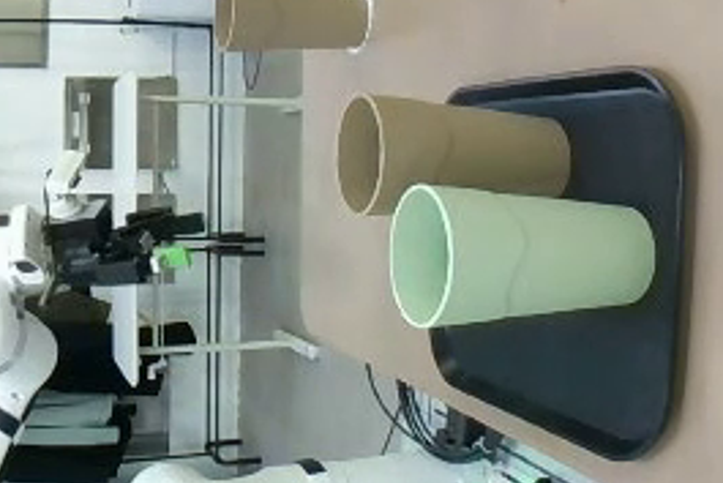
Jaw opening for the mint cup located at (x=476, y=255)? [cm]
7.2
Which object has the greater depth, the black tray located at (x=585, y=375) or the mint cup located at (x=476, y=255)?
black tray
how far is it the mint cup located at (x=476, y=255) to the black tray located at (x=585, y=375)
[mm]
192
